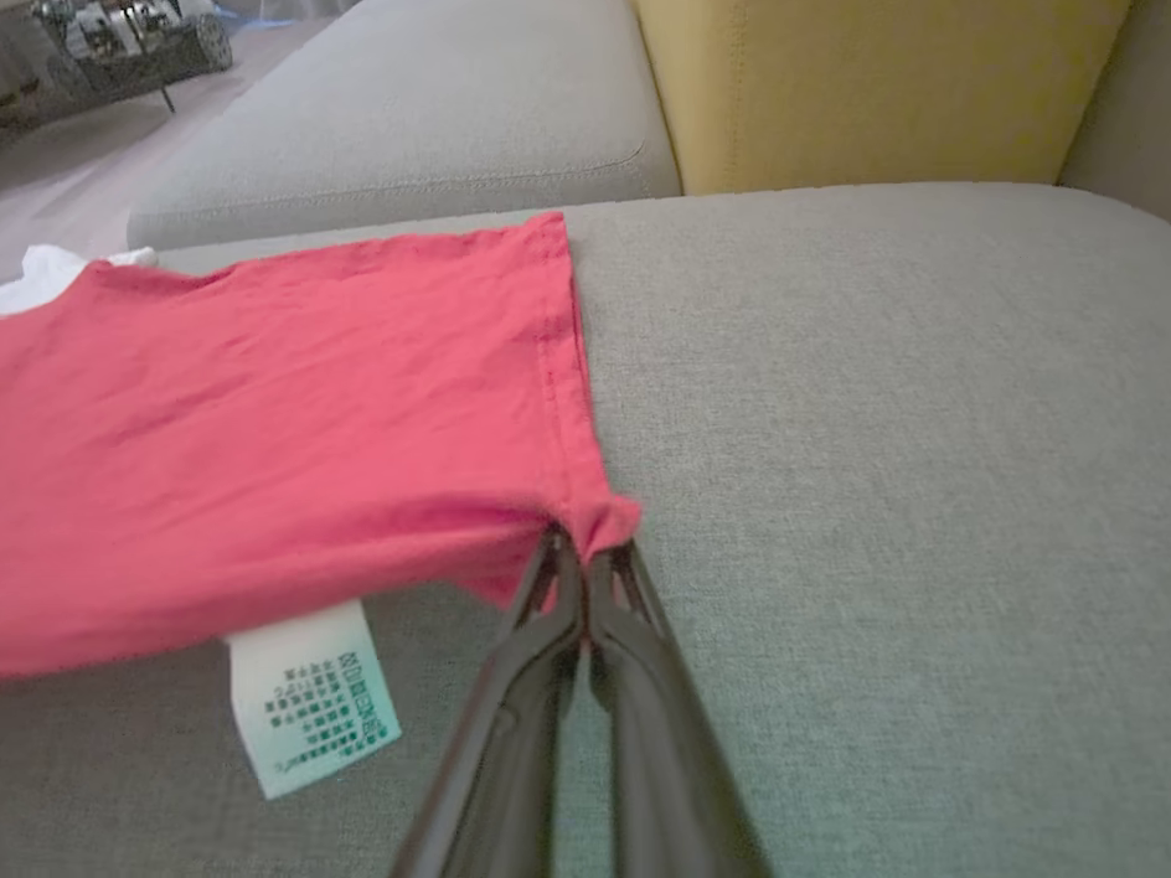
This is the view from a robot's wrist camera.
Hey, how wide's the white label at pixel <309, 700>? Close to 4.1 cm.
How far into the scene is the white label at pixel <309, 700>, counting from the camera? It's 16.8 cm away.
